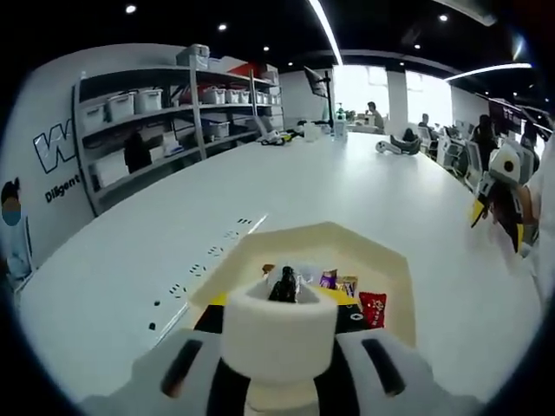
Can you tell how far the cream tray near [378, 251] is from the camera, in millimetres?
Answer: It's 179 millimetres away.
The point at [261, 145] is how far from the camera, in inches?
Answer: Around 43.6 inches.
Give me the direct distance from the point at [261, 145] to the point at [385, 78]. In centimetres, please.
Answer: Approximately 517.7 centimetres.
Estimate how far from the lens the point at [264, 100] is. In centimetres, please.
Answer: About 339.4 centimetres.
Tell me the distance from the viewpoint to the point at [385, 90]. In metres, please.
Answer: 3.793 metres from the camera.
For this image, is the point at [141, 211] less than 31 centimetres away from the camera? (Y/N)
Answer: N
